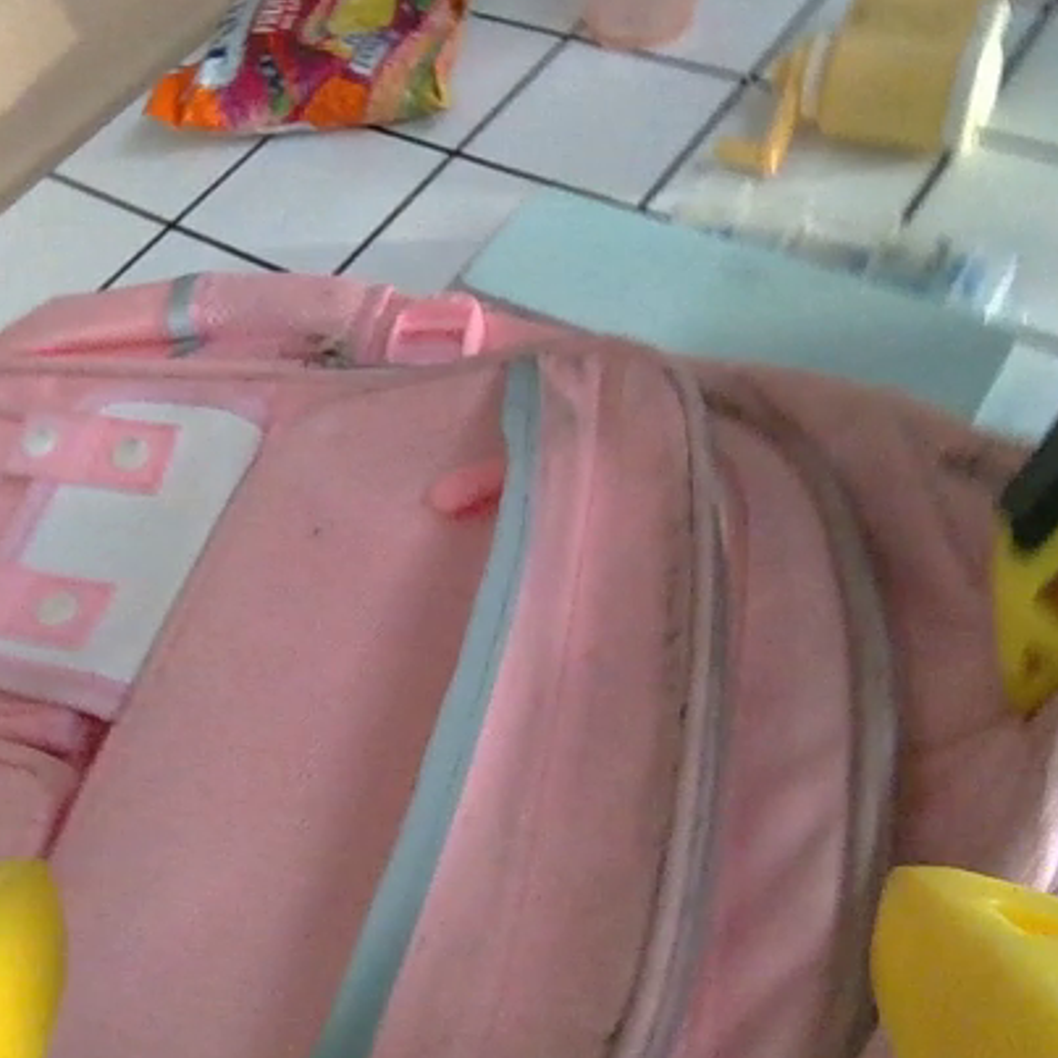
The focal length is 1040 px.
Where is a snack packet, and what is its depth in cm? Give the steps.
Position in the image: (347, 48)
Edges: (174, 71), (460, 32)
Size in pixels = sqrt((460 - 174)^2 + (71 - 32)^2) = 289 px
Physical size ≈ 14.5 cm
Depth = focal length * physical size / size in pixels = 1040 * 14.5 / 289 = 52.2 cm
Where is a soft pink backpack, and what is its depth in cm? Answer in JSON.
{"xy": [471, 694], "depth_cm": 21.6}
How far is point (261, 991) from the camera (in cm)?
21.8
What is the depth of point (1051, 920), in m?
0.08
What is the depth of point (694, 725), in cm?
20.4
